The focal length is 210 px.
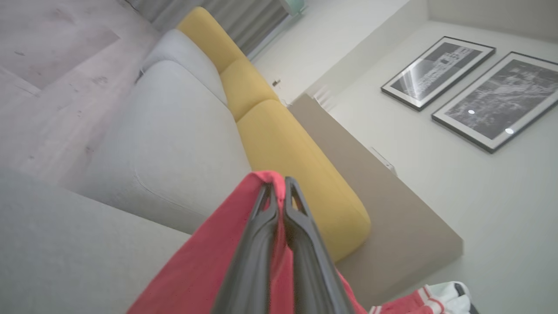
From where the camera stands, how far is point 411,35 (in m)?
1.850

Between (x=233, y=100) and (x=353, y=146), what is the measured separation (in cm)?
109.5

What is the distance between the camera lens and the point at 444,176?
1.124 meters

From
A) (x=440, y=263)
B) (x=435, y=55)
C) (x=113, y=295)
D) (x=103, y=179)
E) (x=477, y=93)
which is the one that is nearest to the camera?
(x=113, y=295)

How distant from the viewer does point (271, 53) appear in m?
2.774

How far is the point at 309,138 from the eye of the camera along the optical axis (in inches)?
47.90

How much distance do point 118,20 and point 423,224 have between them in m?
2.764

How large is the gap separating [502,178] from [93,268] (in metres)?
1.475

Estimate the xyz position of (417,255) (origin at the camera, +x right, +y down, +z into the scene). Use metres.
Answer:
(0.528, 0.338, 0.796)

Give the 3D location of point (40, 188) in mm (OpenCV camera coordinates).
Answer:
(-320, 29, 271)

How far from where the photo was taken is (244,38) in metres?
3.177

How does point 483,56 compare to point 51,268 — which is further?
point 483,56

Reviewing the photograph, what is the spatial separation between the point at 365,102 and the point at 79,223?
1857 millimetres

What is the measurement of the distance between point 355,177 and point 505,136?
0.781 m

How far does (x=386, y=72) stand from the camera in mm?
1791

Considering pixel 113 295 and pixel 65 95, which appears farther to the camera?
pixel 65 95

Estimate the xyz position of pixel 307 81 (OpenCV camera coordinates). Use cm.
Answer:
(25.2, -76.1, 190.5)

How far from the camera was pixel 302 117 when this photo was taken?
5.483ft

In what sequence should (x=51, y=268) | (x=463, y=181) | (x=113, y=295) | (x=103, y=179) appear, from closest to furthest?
(x=51, y=268) → (x=113, y=295) → (x=103, y=179) → (x=463, y=181)

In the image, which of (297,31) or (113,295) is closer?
(113,295)

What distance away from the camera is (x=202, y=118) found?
3.020 feet

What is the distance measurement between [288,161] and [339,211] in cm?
37.2

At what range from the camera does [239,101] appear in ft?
5.718
